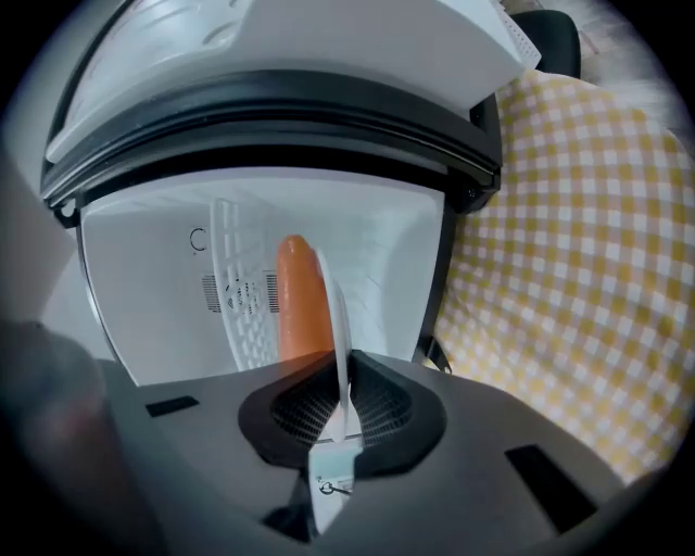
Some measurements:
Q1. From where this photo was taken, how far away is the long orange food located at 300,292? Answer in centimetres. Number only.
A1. 10.5

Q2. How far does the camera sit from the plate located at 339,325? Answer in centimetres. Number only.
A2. 10.3

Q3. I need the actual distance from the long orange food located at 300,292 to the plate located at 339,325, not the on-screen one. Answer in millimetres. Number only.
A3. 33

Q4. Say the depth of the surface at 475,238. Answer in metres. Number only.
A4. 0.132

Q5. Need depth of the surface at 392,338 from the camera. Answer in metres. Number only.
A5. 0.210

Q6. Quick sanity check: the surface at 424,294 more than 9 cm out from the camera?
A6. Yes

